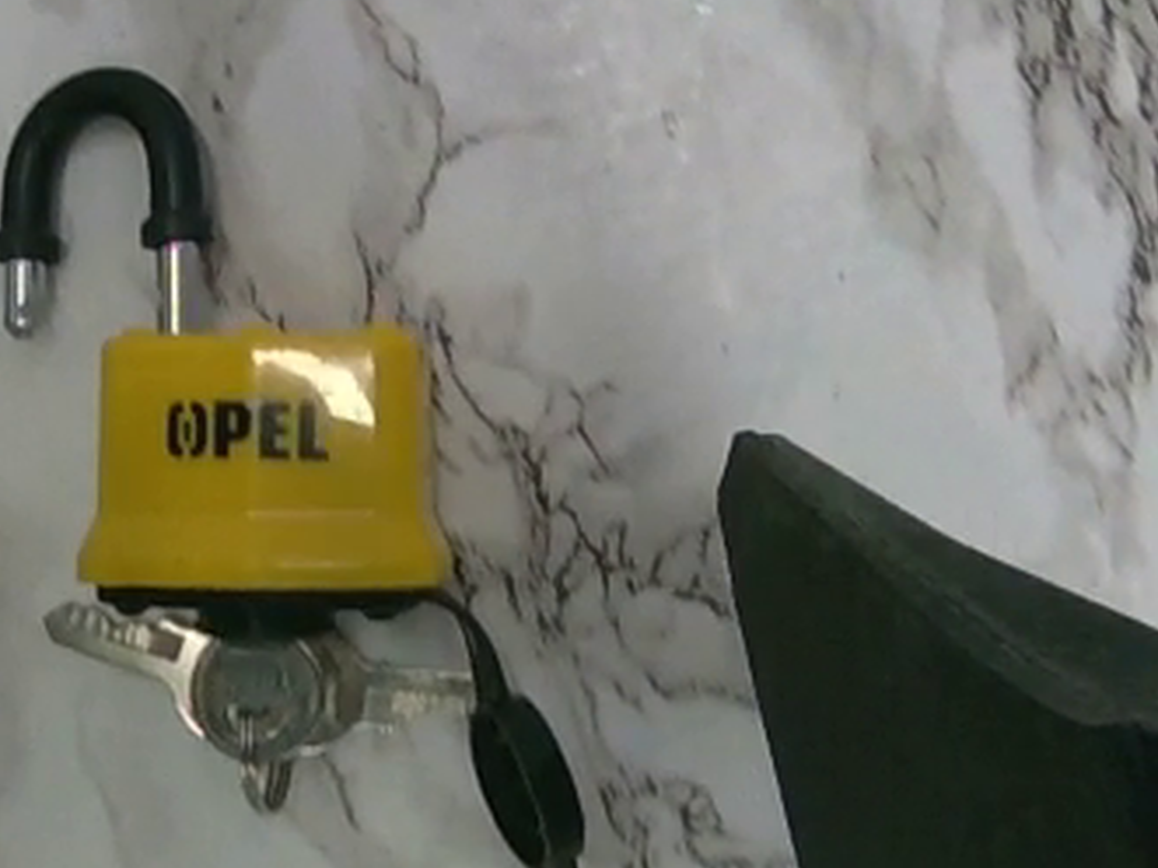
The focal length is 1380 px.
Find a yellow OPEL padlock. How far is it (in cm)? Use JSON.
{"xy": [260, 498], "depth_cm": 17.8}
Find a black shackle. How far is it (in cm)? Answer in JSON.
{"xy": [26, 243], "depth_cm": 20.7}
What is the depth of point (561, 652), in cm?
20.0
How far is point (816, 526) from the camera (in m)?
0.115
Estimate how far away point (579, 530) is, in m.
0.200
